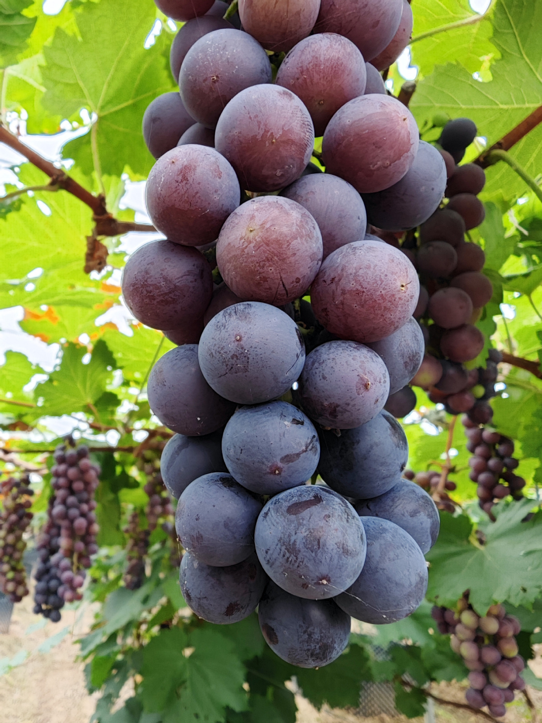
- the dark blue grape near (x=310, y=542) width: 2.5 cm.
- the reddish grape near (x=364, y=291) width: 2.6 cm.
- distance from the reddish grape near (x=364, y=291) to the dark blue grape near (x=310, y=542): 5.8 cm.
